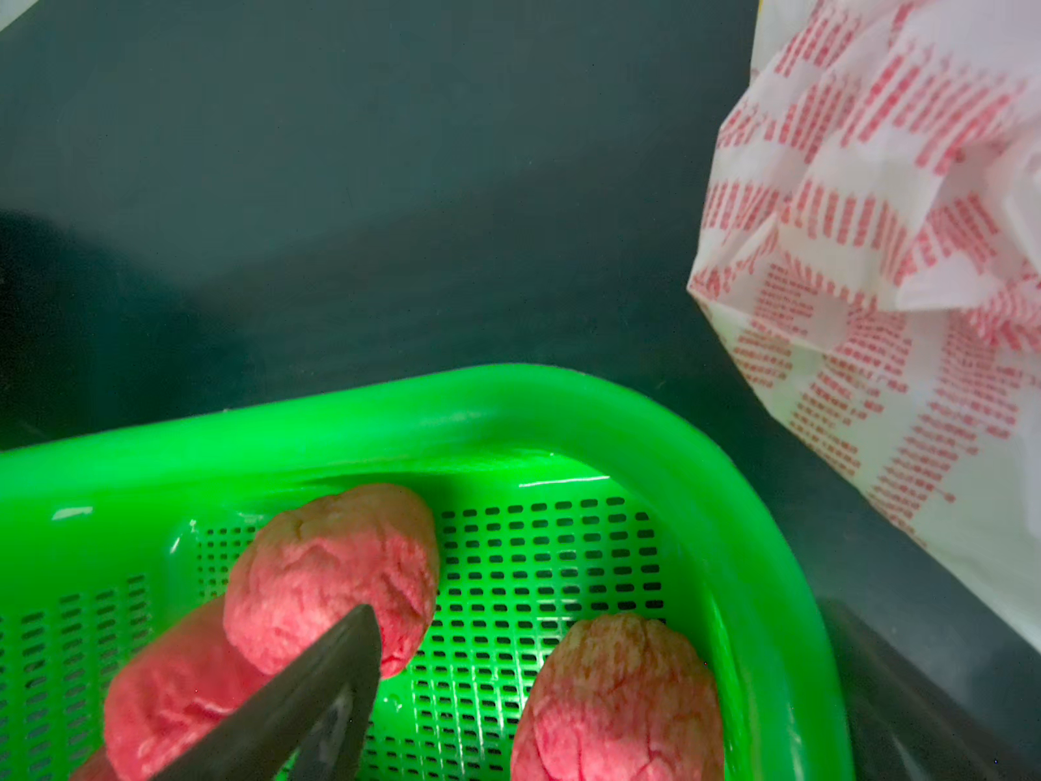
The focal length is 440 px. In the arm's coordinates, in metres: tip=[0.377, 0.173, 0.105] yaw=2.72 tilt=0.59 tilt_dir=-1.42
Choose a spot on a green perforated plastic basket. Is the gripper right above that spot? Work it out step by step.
Green perforated plastic basket: pixel (596, 511)
Going straight down, the gripper lands at: (646, 534)
Gap right in the image ≈ -0.021 m
Gap up in the image ≈ 0.007 m
Image right, in the arm's axes = (cos(yaw), sin(yaw)) = (cos(2.72), sin(2.72)) = (-0.912, 0.409)
Image up, in the arm's axes = (-sin(yaw), cos(yaw)) = (-0.409, -0.912)
Move = gap right · image right + gap up · image up = -0.021 · (-0.912, 0.409) + 0.007 · (-0.409, -0.912) = (0.016, -0.015) m
New position = tip + move = (0.377, 0.173) + (0.016, -0.015) = (0.393, 0.158) m
Distance to move = √(0.016² + (-0.015)²) = 0.022 m
Lined up (within 0.02 m)? 0.022 ≥ 0.02, so no
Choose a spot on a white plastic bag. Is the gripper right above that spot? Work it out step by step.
White plastic bag: pixel (947, 278)
Going straight down, the gripper lands at: (646, 534)
Gap right in the image ≈ 0.072 m
Gap up in the image ≈ 0.072 m
Image right, in the arm's axes = (cos(yaw), sin(yaw)) = (cos(2.72), sin(2.72)) = (-0.912, 0.409)
Image up, in the arm's axes = (-sin(yaw), cos(yaw)) = (-0.409, -0.912)
Move = gap right · image right + gap up · image up = 0.072 · (-0.912, 0.409) + 0.072 · (-0.409, -0.912) = (-0.095, -0.036) m
New position = tip + move = (0.377, 0.173) + (-0.095, -0.036) = (0.282, 0.137) m
Distance to move = √((-0.095)² + (-0.036)²) = 0.102 m
Lined up (within 0.02 m)? 0.102 ≥ 0.02, so no
